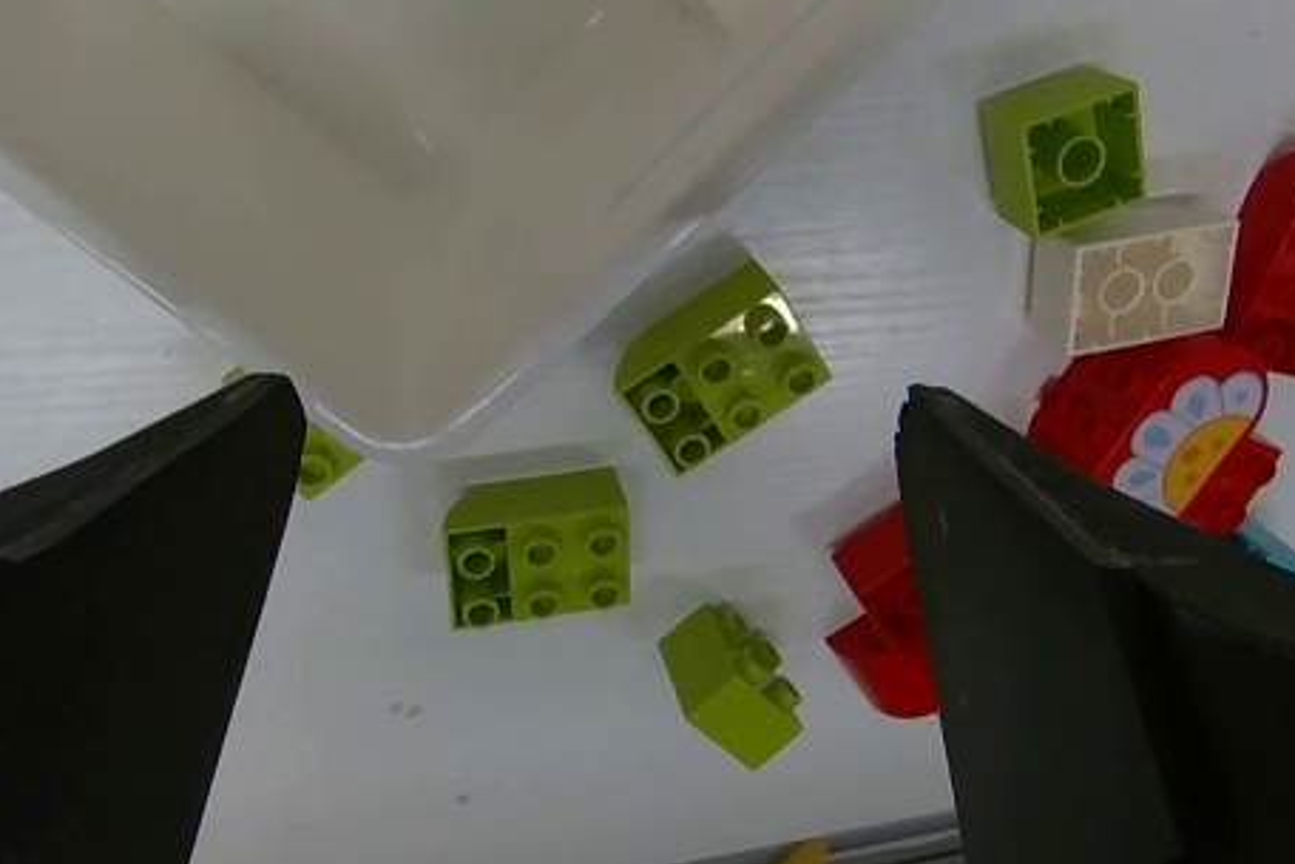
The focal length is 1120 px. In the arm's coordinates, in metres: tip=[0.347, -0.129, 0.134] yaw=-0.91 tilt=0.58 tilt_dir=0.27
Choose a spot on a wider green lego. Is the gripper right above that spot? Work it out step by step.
Wider green lego: pixel (728, 359)
Where the gripper would land: (537, 304)
Offset right in the picture ≈ 0.055 m
Offset up in the picture ≈ -0.043 m
Picture right, in the arm's axes = (cos(yaw), sin(yaw)) = (cos(-0.91), sin(-0.91)) = (0.614, -0.790)
Picture up, in the arm's axes = (-sin(yaw), cos(yaw)) = (0.790, 0.614)
Move = offset right × picture right + offset up × picture up = 0.055 × (0.614, -0.790) + (-0.043) × (0.790, 0.614) = (0.000, -0.070) m
Goal = tip + move = (0.347, -0.129) + (0.000, -0.070) = (0.347, -0.199) m
Length of the move = √(0.000² + (-0.070)²) = 0.070 m
Lined up (within 0.02 m)? 0.070 ≥ 0.02, so no
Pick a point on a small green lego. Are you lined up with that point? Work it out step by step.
Small green lego: pixel (1063, 137)
Where the gripper would land: (537, 304)
Offset right in the picture ≈ 0.140 m
Offset up in the picture ≈ 0.007 m
Picture right, in the arm's axes = (cos(yaw), sin(yaw)) = (cos(-0.91), sin(-0.91)) = (0.614, -0.790)
Picture up, in the arm's axes = (-sin(yaw), cos(yaw)) = (0.790, 0.614)
Move = offset right × picture right + offset up × picture up = 0.140 × (0.614, -0.790) + 0.007 × (0.790, 0.614) = (0.091, -0.106) m
Goal = tip + move = (0.347, -0.129) + (0.091, -0.106) = (0.438, -0.235) m
Length of the move = √(0.091² + (-0.106)²) = 0.140 m
Lined up (within 0.02 m)? 0.140 ≥ 0.02, so no
